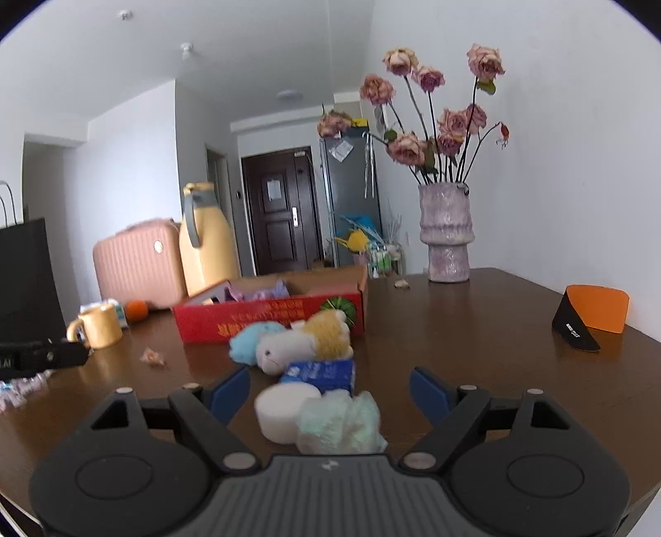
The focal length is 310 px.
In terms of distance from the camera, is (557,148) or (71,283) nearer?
(557,148)

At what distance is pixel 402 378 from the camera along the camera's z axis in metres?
0.32

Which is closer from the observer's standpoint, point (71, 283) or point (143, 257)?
point (143, 257)

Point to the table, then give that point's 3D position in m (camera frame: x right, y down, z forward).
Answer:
(475, 330), at (0.211, 0.048, 0.417)

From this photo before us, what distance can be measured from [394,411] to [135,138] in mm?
3540

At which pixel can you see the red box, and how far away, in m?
(268, 315), 0.455 m

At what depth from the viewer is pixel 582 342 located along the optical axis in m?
0.31

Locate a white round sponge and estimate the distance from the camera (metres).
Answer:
[283, 413], 0.237 metres

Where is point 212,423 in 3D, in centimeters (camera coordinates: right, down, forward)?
(-3.0, 3.2, 6.9)

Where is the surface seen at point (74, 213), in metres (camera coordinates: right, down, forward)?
(-3.107, -1.023, 2.618)

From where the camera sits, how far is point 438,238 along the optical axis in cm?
67.3

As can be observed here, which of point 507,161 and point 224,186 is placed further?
point 224,186

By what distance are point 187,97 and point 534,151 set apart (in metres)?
3.50

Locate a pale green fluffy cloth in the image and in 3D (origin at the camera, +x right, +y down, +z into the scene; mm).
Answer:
[341,421], at (6, 84, 197)

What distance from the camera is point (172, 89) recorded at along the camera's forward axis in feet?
7.61

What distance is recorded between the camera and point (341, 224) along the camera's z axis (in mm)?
3183

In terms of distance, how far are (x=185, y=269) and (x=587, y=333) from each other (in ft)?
2.66

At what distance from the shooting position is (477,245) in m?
0.94

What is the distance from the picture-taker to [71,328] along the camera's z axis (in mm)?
457

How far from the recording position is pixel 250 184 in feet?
15.39

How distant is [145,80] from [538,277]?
138.63 inches
